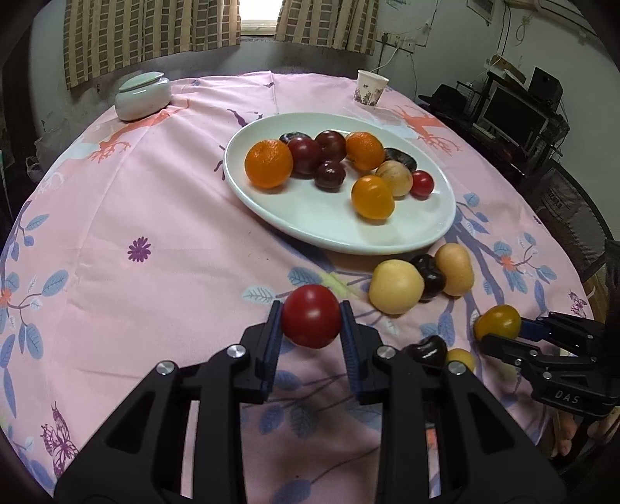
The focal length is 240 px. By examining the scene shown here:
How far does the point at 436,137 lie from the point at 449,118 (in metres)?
0.88

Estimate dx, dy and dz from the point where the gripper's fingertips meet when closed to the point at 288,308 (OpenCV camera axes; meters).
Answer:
(-0.010, -0.005, -0.021)

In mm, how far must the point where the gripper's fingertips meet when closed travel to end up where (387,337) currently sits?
63

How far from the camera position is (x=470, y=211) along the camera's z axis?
0.27m

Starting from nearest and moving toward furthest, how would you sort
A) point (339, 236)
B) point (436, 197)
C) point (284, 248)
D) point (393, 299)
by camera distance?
point (393, 299) < point (284, 248) < point (339, 236) < point (436, 197)

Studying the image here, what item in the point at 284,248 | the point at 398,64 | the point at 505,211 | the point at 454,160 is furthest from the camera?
the point at 398,64

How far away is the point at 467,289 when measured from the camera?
16.3 cm

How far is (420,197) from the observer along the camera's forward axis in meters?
0.26

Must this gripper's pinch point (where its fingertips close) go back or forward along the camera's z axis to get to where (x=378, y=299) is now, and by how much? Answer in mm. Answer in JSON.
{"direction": "forward", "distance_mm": 23}

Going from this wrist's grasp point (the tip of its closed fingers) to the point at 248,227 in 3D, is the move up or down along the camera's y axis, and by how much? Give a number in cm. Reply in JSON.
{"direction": "up", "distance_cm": 5.0}

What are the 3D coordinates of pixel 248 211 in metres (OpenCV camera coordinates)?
(-0.054, -0.030, 0.203)

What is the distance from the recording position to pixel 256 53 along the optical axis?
2.693ft

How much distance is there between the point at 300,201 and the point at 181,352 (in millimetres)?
165

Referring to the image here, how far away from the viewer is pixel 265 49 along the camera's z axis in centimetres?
81.7

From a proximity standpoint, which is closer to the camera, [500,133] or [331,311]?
[331,311]

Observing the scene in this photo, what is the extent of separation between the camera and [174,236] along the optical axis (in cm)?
18.5

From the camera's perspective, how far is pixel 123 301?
13.9 cm

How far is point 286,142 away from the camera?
253 millimetres

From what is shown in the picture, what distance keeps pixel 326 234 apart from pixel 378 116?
37.8cm

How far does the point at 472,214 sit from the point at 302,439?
31.6cm

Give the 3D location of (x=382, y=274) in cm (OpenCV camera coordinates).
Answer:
(4.8, 1.9, 15.3)

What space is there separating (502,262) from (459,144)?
0.31 meters

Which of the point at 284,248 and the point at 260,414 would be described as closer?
the point at 260,414

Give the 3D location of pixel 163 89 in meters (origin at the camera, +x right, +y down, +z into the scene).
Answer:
(-0.309, -0.330, 0.351)

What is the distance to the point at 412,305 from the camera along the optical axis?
146 millimetres

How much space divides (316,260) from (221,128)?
0.902ft

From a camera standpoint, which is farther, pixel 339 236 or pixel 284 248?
pixel 339 236
